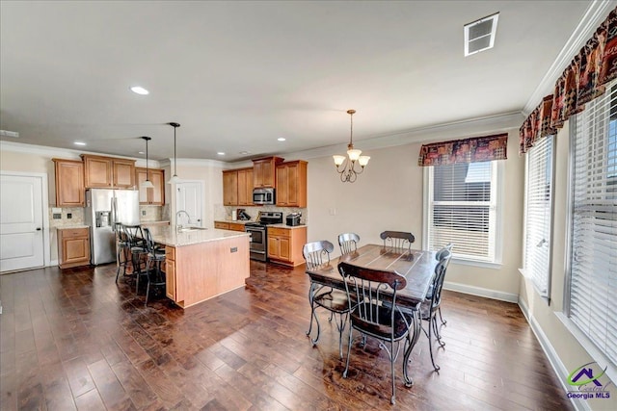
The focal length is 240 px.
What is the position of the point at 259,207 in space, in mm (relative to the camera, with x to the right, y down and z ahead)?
(-1308, 52, 6434)

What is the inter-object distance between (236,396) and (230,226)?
4902mm

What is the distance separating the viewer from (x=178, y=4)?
4.45ft

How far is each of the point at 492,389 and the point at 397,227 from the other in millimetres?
2534

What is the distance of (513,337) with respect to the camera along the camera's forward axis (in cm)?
245

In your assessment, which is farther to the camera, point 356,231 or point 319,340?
point 356,231

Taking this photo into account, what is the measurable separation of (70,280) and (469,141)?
6850mm

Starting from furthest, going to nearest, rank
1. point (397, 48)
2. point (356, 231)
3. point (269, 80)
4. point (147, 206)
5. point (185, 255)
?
1. point (147, 206)
2. point (356, 231)
3. point (185, 255)
4. point (269, 80)
5. point (397, 48)

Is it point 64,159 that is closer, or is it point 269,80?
point 269,80

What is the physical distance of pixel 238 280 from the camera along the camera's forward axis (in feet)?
12.7

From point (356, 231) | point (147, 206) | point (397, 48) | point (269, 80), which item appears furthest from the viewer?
point (147, 206)

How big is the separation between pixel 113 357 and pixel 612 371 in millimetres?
3525

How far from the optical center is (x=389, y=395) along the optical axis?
174 centimetres

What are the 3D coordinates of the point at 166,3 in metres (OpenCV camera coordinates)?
(-0.80, -1.14, 1.35)

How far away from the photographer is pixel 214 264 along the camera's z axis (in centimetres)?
350

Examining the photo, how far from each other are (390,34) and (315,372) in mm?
2598

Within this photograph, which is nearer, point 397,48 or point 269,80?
point 397,48

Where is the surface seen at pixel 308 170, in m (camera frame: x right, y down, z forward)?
(-0.01, -0.78, 5.39)

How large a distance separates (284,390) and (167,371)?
3.32ft

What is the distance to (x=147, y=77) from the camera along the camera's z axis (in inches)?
85.3

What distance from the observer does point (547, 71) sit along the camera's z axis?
2.11m

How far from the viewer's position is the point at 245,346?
2324 millimetres

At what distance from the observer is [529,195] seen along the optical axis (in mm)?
2955
